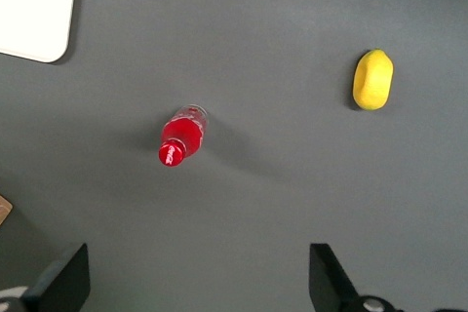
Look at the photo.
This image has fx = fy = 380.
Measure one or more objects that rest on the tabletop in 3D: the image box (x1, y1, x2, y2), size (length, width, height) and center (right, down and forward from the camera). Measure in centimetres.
1. red bottle: [159, 105, 208, 167]; [4.4, 4.3, 19.1]; [-5.9, -3.9, 49.5] cm
2. yellow computer mouse: [353, 49, 394, 110]; [8.3, 4.4, 5.3]; [19.6, -11.1, 54.2] cm

